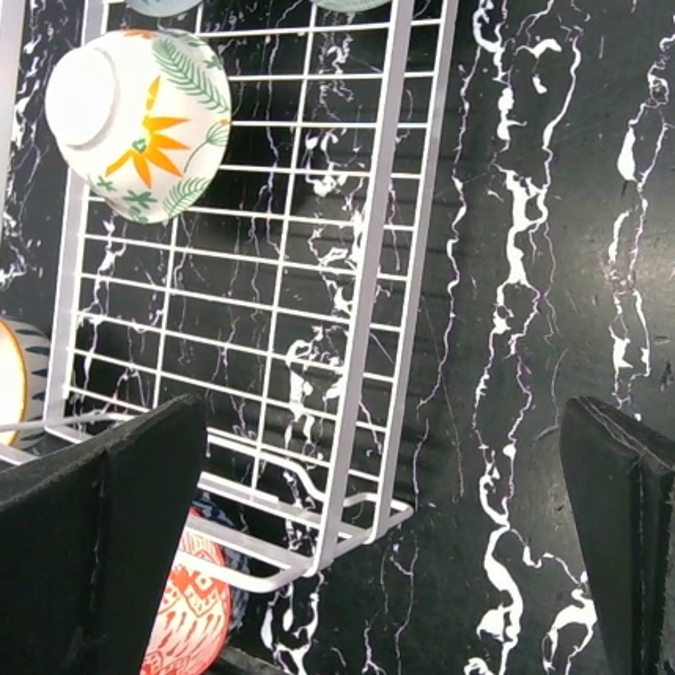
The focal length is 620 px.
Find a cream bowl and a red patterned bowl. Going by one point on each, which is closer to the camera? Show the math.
Cream bowl: at (137, 101), depth ~ 33.1 cm
Red patterned bowl: at (192, 617), depth ~ 40.7 cm
Compare the depths: 33.1 < 40.7
Closer to the camera: cream bowl
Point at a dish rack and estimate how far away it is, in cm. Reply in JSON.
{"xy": [306, 431], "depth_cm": 39.3}
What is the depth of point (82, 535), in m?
0.09
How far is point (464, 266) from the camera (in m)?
0.35
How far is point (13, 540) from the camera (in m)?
0.07
